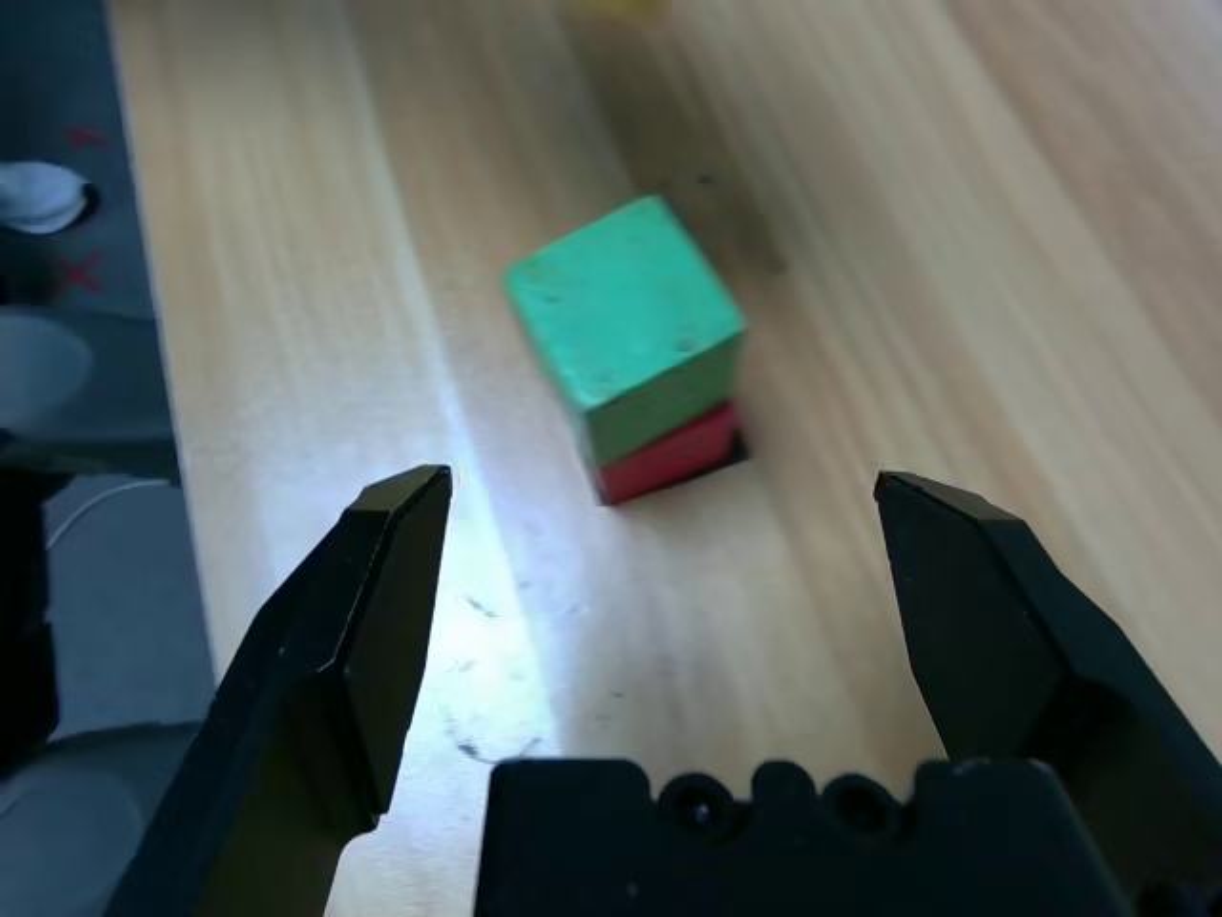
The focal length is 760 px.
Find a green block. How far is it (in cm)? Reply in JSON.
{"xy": [634, 325], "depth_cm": 17.1}
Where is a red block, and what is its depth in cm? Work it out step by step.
Pixel: (701, 444)
Opposite edges: (604, 495), (735, 425)
Apparent size = sqrt((735 - 604)**2 + (495 - 425)**2) = 149 px
Real size ~ 4.3 cm
Distance from the camera = focal length * real size / apparent size = 760 * 4.3 / 149 = 21.9 cm
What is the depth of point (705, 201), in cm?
27.3
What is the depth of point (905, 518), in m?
0.117
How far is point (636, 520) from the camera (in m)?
0.236
